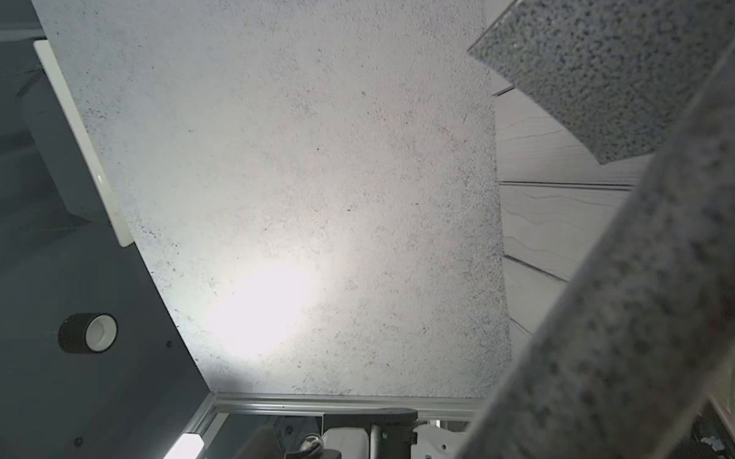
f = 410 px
> How far does pixel 224,227 lie from the point of view of this shot?
Around 0.778 m
> Depth reading at pixel 343,221?
Around 0.716 m
> How far does pixel 133,117 lie from the point of view of this shot?
Around 0.730 m
